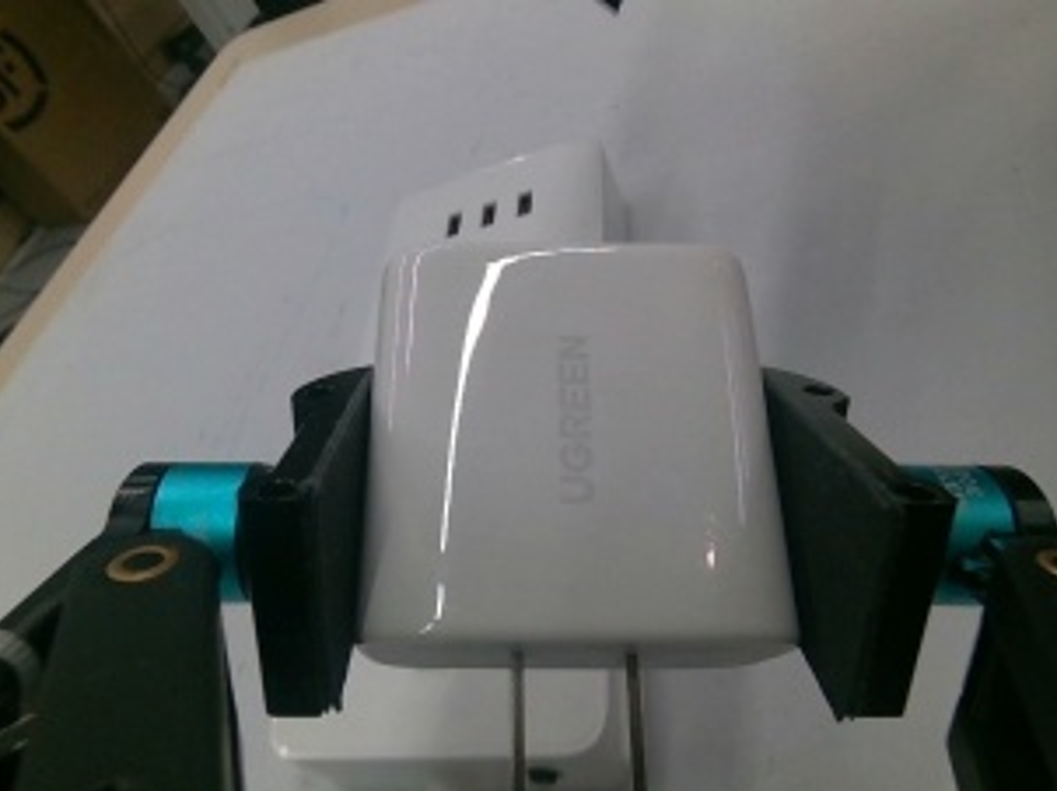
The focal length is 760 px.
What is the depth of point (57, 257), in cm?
231.3
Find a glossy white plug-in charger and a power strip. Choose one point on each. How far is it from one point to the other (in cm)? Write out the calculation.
Glossy white plug-in charger: at (572, 526), depth ≈ 7.3 cm
Power strip: at (418, 733), depth ≈ 17.0 cm
Offset in the image plane ≈ 6.5 cm
Depth offset = 17.0 - 7.3 = 9.7 cm
Distance = √(offset in the image plane² + depth offset²) = √(6.5² + 9.7²) = 11.7 cm
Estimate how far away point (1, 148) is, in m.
2.23
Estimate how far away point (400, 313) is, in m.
0.09
